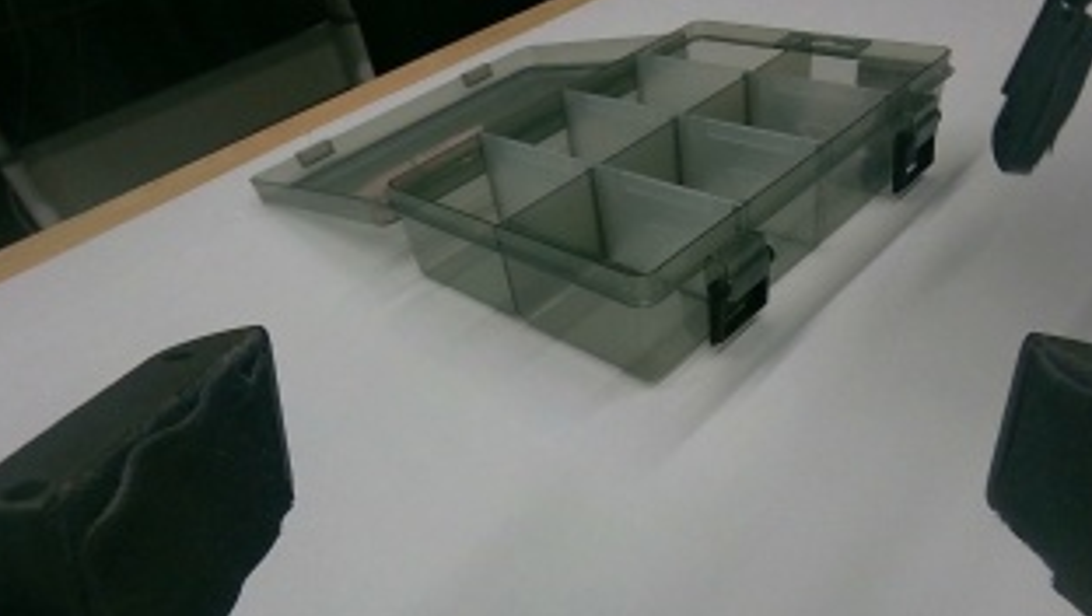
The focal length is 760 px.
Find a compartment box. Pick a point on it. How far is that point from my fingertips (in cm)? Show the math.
Where the fingertips would meet: pixel (618, 359), depth ≈ 10.8 cm
Compartment box: pixel (617, 180), depth ≈ 26.0 cm
Forward = object depth - fingertip depth = 26.0 - 10.8 = 15.2 cm
Right of the fingertips ≈ 0.7 cm
Down from the fingertips ≈ -6.8 cm
Straight-line distance = √(forward² + right² + down²) = √(15.2² + 0.7² + (-6.8)²) = 16.7 cm
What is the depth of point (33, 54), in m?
1.400
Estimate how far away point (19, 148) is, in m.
1.356
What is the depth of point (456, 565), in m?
0.196
